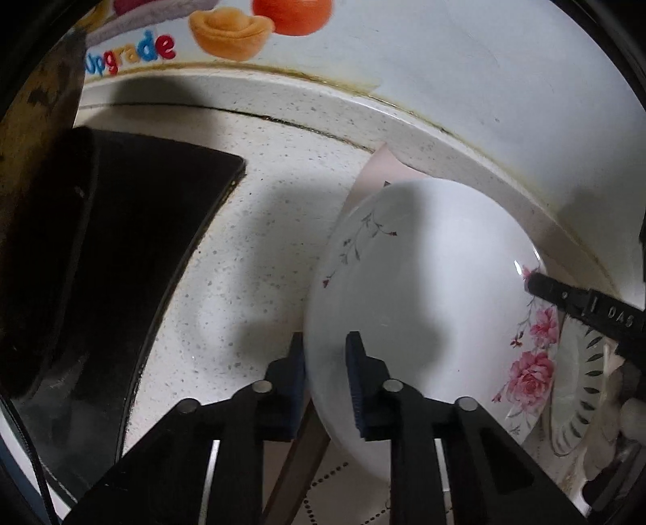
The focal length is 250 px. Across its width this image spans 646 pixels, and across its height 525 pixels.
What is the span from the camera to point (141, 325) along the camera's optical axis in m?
0.13

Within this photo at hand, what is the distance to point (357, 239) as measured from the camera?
139 millimetres

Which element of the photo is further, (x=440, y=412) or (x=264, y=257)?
(x=264, y=257)

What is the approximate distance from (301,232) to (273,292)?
0.04 m

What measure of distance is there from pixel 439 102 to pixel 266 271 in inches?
7.20

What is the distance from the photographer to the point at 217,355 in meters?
0.14

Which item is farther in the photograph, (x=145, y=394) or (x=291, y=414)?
(x=145, y=394)

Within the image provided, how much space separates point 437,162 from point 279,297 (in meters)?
0.17

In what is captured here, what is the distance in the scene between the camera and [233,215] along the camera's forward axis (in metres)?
0.16

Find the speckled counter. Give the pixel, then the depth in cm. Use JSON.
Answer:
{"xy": [259, 250], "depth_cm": 15.8}

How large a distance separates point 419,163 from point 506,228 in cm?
9.5

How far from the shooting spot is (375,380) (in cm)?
8.2

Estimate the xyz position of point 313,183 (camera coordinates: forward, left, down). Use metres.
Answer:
(0.180, 0.009, -0.068)

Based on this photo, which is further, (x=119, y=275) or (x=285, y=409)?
(x=119, y=275)

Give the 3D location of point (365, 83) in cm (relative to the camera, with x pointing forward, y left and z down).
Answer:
(15.3, -3.2, -15.1)

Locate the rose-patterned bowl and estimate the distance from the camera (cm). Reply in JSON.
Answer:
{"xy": [424, 307], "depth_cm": 15.4}

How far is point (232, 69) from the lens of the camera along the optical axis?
0.16 meters

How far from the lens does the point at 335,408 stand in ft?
0.35

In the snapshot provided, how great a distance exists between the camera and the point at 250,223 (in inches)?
6.42
